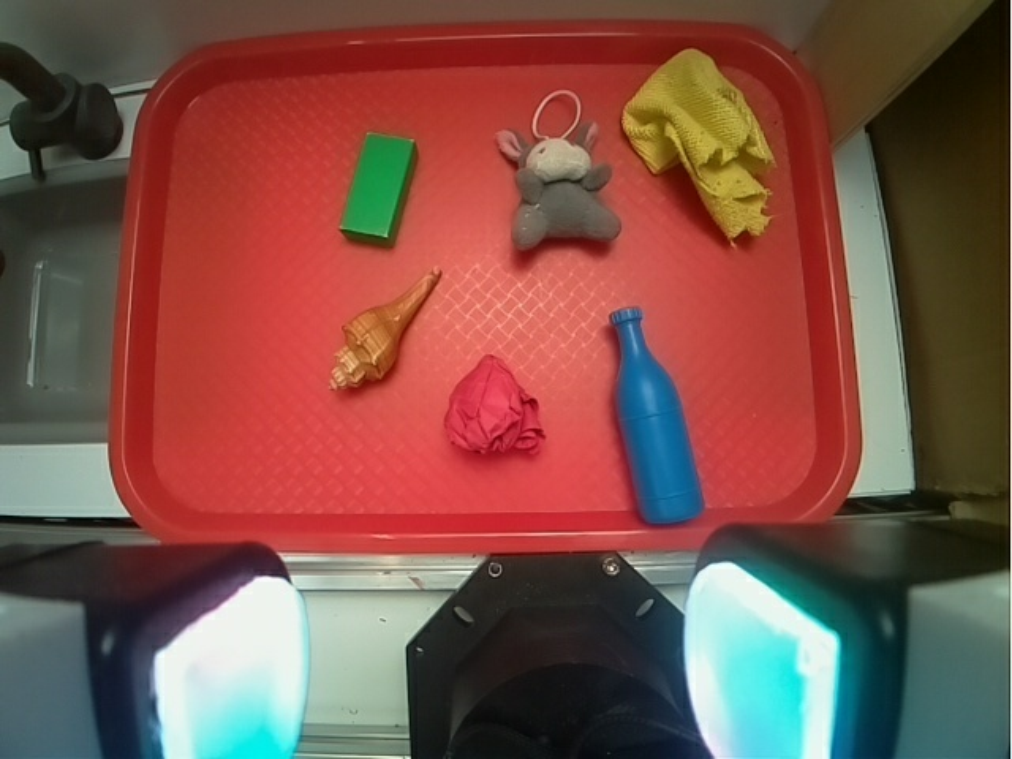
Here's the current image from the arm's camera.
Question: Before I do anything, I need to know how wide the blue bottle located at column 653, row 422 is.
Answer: roughly 1.3 inches

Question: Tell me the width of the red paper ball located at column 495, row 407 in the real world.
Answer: roughly 1.9 inches

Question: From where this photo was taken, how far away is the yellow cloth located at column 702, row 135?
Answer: roughly 10.7 inches

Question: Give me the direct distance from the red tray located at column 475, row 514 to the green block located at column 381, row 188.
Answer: roughly 7.7 inches

